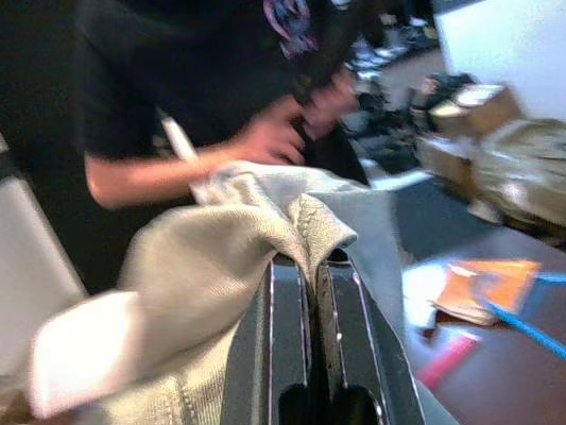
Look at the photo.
From the lens, the surface at (305, 417) is about 67 millimetres away.
The surface at (518, 347) lies at roughly 526 millimetres from the camera.
Between the surface at (87, 133) and the surface at (228, 294), the one that lies farther from the camera is the surface at (87, 133).
Between the surface at (154, 262) and the surface at (218, 147), the lens is nearest to the surface at (154, 262).
Along the camera's viewing axis, the surface at (528, 303) is 586 millimetres out.
The distance separating the surface at (528, 303) and the surface at (87, 133) is roughly 714 millimetres.
